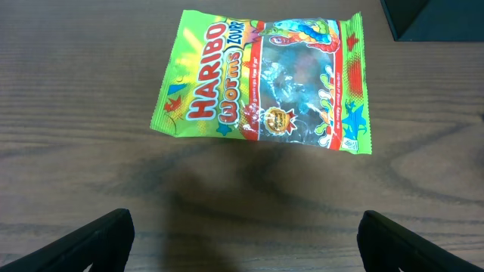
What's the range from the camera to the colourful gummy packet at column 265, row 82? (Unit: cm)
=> about 20.7 cm
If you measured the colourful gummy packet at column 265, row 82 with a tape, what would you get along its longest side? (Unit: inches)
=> about 7.1 in
